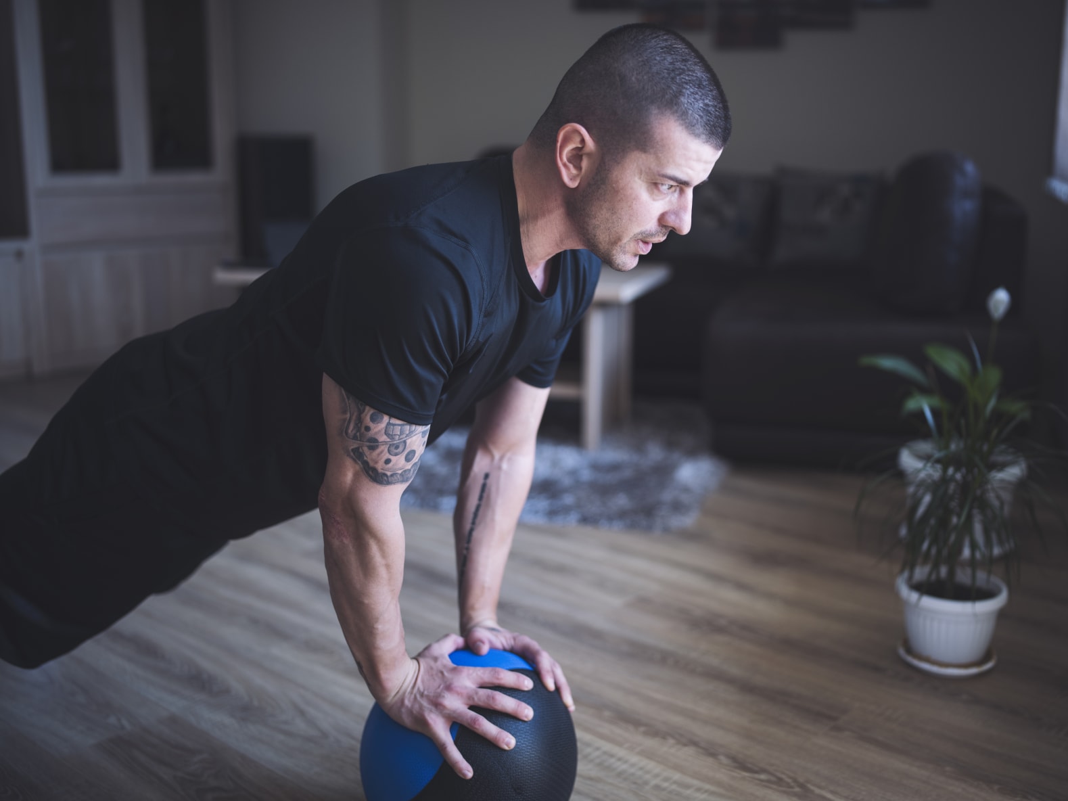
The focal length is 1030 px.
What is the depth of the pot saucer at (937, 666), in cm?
211.7
